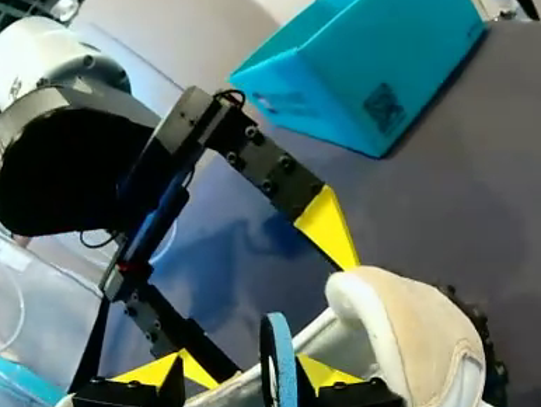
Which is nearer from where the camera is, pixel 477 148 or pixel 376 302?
pixel 376 302

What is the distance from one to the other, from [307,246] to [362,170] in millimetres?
103

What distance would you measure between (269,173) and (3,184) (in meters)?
0.11

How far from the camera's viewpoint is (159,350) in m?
0.14

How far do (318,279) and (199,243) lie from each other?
1.005ft

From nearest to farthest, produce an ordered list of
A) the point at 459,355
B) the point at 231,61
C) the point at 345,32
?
the point at 459,355 → the point at 345,32 → the point at 231,61

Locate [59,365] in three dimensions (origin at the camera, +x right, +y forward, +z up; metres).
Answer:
(-0.601, 0.589, -0.446)

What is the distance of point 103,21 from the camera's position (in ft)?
4.37

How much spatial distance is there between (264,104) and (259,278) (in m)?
0.33

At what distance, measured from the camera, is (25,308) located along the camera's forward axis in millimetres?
581

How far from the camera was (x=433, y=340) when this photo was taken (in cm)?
7.0

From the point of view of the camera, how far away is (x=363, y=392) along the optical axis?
0.07m

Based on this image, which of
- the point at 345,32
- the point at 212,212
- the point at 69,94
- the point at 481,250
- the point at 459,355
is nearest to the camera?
the point at 459,355

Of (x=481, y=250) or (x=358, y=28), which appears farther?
(x=358, y=28)

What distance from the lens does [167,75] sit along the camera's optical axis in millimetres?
1607

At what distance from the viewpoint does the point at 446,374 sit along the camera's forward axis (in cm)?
6.5

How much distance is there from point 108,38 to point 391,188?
186.7cm

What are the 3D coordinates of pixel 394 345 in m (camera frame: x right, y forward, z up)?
(0.035, 0.068, -0.037)

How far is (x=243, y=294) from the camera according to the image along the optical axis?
323 millimetres

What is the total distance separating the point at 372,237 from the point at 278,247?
121 mm

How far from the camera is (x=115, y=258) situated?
0.501 ft

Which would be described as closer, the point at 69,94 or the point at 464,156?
the point at 69,94

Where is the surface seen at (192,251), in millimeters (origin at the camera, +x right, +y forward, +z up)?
(-140, 513, -86)
